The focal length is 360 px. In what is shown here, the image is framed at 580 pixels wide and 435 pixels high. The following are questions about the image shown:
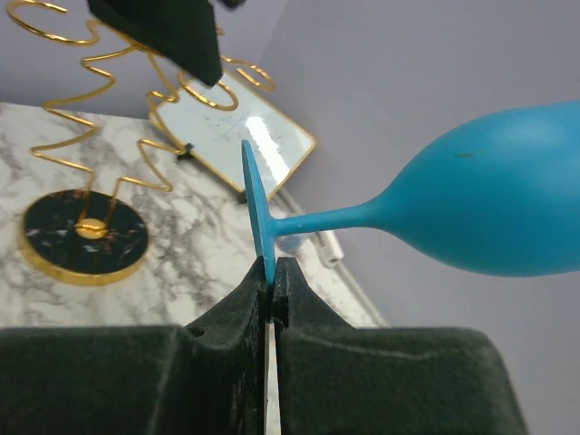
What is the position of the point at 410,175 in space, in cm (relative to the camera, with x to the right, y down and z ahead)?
(5.0, -1.8, 15.0)

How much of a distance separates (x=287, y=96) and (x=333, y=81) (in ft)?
0.42

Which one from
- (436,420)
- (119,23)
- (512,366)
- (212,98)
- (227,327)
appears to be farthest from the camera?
(212,98)

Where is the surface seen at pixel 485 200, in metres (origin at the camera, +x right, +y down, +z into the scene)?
(0.073, -0.007, 0.133)

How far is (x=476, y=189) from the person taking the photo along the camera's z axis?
13.4 cm

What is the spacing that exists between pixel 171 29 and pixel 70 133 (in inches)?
21.19

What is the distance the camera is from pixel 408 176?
0.496 feet

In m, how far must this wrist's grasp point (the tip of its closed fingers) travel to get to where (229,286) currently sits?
0.42

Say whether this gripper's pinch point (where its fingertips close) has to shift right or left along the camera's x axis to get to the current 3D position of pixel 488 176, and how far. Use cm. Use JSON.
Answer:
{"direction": "right", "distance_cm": 8.0}

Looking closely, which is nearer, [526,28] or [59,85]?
[526,28]

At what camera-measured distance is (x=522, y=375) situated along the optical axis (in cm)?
56.2

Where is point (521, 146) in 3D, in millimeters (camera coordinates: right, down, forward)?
(85, -27, 130)

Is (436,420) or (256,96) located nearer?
(436,420)

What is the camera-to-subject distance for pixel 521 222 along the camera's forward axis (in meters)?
0.13

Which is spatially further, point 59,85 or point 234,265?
point 59,85

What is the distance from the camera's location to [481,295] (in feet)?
1.94

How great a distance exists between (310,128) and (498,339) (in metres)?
0.55

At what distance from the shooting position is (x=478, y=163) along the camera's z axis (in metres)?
0.13

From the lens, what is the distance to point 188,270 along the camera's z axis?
53.3cm

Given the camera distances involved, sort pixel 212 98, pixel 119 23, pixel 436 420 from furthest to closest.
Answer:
pixel 212 98 > pixel 119 23 > pixel 436 420

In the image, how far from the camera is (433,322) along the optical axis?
0.65m

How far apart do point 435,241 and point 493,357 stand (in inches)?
4.73

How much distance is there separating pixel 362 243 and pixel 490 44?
1.327 feet

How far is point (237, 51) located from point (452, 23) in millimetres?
459

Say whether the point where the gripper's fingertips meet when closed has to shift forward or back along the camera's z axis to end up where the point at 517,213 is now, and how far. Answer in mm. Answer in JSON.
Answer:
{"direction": "back", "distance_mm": 19}

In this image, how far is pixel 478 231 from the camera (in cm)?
13.7

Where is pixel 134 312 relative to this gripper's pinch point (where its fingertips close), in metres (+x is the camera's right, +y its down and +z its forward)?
(-0.189, 0.098, 0.293)
